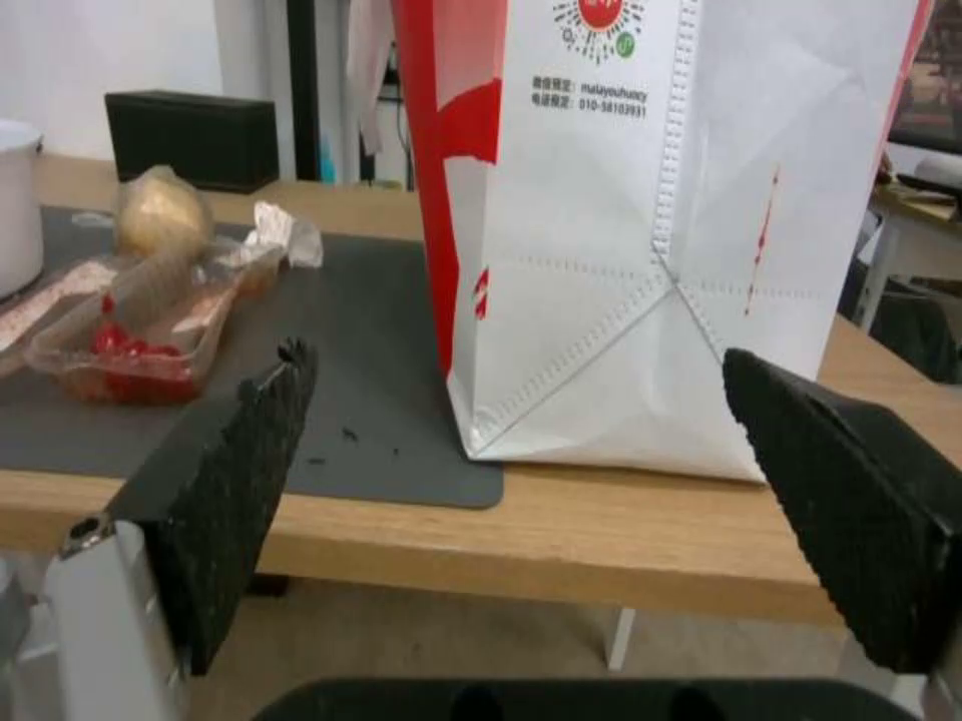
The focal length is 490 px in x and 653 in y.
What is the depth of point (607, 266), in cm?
26.5
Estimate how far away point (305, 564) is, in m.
0.255
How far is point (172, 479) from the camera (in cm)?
7.9
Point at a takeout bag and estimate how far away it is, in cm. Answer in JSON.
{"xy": [641, 231], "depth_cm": 25.9}
